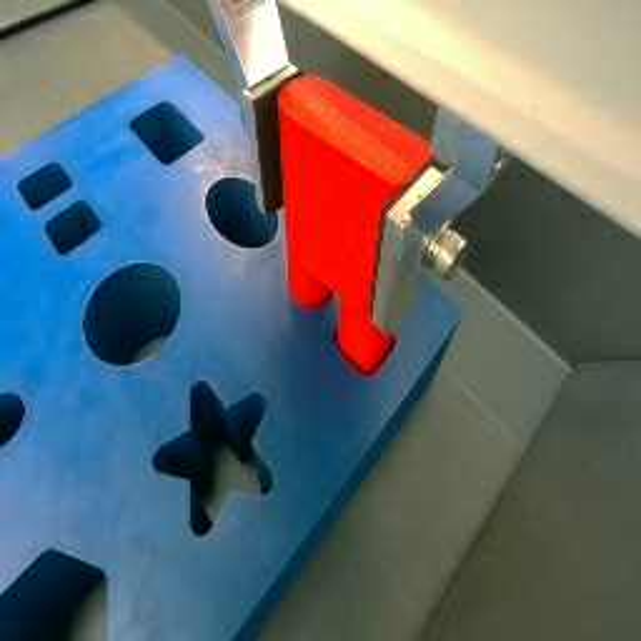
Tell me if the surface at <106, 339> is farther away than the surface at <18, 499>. yes
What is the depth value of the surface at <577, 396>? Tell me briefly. Approximately 0.214 m.
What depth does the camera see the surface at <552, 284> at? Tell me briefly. Close to 0.225 m.
